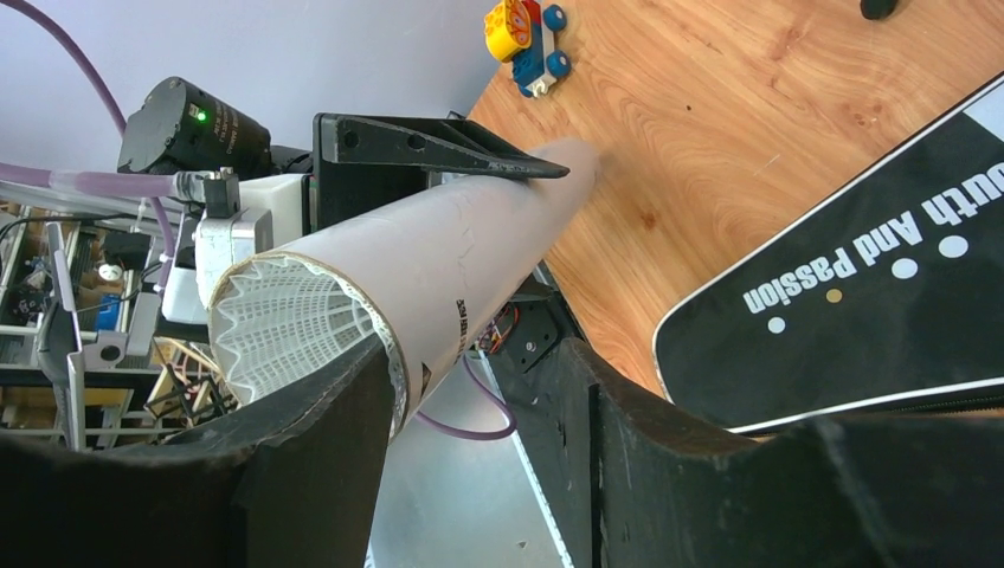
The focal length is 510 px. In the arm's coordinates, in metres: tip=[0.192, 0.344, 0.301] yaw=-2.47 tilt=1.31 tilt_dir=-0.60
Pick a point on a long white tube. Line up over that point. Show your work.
Long white tube: at (437, 255)
Spot straight below the gripper: (476, 342)
Gap right in the picture ≈ -0.014 m
Gap up in the picture ≈ 0.030 m
Picture right, in the arm's axes = (cos(yaw), sin(yaw)) = (cos(-2.47), sin(-2.47)) = (-0.783, -0.622)
Picture up, in the arm's axes = (-sin(yaw), cos(yaw)) = (0.622, -0.783)
Move = gap right × picture right + gap up × picture up = -0.014 × (-0.783, -0.622) + 0.030 × (0.622, -0.783) = (0.030, -0.015) m
New position = tip + move = (0.192, 0.344) + (0.030, -0.015) = (0.222, 0.329) m
Distance to move = √(0.030² + (-0.015)²) = 0.034 m
Lined up already (within 0.02 m)? 0.034 ≥ 0.02, so no
